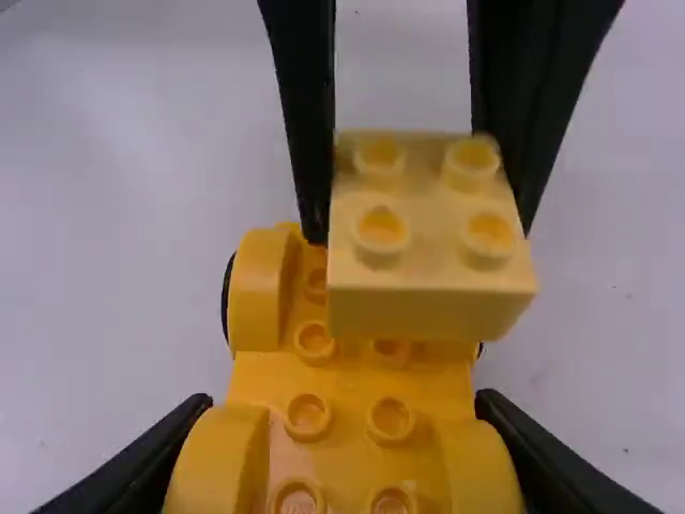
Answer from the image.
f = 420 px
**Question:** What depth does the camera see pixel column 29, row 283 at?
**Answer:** 5.2 inches

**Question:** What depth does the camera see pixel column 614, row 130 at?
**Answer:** 7.2 inches

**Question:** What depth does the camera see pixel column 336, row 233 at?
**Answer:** 2.7 inches

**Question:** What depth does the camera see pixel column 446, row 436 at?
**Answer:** 2.8 inches

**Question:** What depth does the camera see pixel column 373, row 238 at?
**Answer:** 2.6 inches

